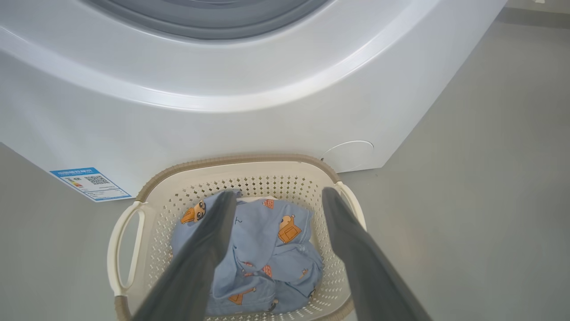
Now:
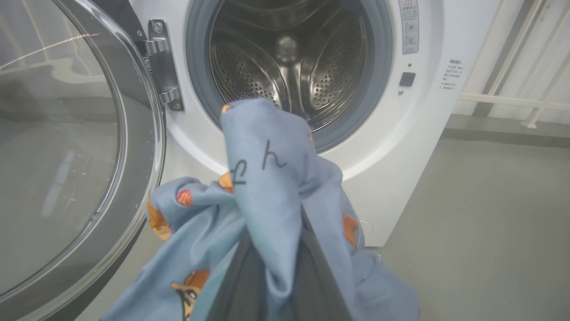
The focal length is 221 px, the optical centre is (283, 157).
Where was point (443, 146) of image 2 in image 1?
hidden
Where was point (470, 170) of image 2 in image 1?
[469, 61]
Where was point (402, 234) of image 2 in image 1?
[398, 147]
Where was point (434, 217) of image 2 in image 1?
[433, 122]
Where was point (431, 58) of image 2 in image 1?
out of view
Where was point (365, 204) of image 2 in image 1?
[367, 120]
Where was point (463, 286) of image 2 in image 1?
[467, 201]
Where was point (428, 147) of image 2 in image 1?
[493, 12]
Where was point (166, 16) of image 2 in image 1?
out of view
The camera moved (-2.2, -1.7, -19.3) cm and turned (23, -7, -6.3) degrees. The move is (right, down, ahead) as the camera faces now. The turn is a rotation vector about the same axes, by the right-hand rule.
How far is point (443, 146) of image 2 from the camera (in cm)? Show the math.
In image 1: hidden, so can't triangulate
Depth ≈ 115.9 cm
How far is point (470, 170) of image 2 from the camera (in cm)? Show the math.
In image 1: (469, 61)
Lens distortion: too large to triangulate
Depth ≈ 96.8 cm
